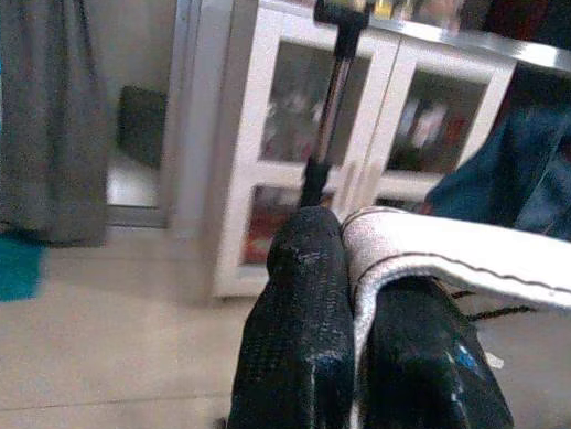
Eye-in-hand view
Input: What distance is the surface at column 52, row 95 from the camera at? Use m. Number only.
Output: 1.080
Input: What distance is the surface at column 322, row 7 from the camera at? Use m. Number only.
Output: 0.454
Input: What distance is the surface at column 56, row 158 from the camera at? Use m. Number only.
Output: 1.154
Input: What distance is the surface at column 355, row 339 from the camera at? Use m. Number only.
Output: 0.061
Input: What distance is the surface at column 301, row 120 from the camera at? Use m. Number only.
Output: 1.110
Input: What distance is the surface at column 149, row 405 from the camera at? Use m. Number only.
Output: 0.975
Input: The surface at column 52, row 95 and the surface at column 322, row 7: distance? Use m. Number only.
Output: 0.866
